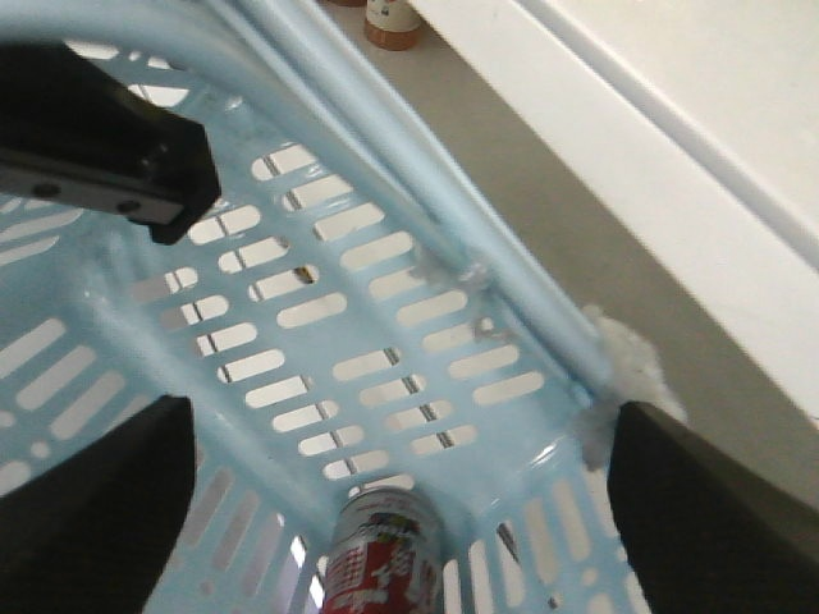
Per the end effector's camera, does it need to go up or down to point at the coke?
Down
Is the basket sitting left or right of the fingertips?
Left
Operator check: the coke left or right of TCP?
Left
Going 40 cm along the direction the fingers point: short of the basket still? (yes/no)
No
